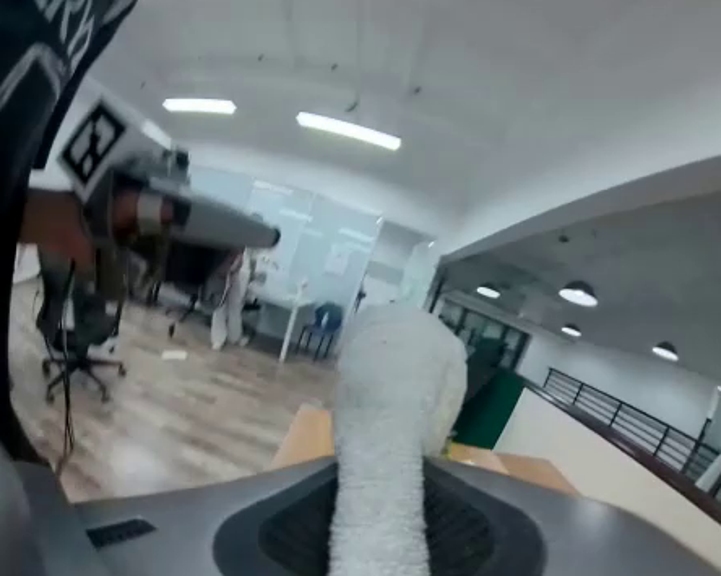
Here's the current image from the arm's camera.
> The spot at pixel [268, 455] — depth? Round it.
approximately 4 feet
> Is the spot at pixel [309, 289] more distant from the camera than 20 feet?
no
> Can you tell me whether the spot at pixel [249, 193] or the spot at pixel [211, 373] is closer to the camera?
the spot at pixel [211, 373]
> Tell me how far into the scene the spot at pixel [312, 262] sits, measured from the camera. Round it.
approximately 12 feet
